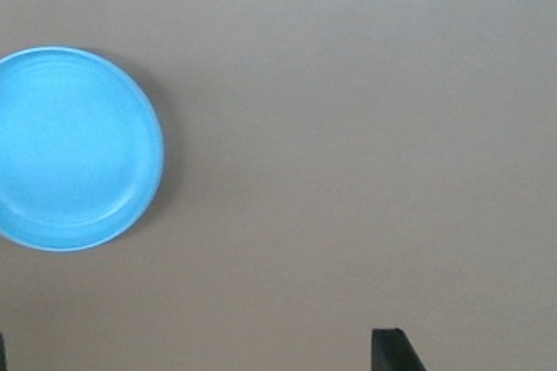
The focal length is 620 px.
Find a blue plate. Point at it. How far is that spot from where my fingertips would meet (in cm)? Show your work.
Where the fingertips would meet: pixel (189, 341), depth ≈ 16.4 cm
Blue plate: pixel (56, 135), depth ≈ 59.5 cm
Forward = object depth - fingertip depth = 59.5 - 16.4 = 43.1 cm
Right of the fingertips ≈ -15.5 cm
Down from the fingertips ≈ -4.0 cm
Distance = √(forward² + right² + down²) = √(43.1² + (-15.5)² + (-4.0)²) = 46.0 cm
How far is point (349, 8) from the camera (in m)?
0.583
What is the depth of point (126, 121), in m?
0.591
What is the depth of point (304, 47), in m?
0.589
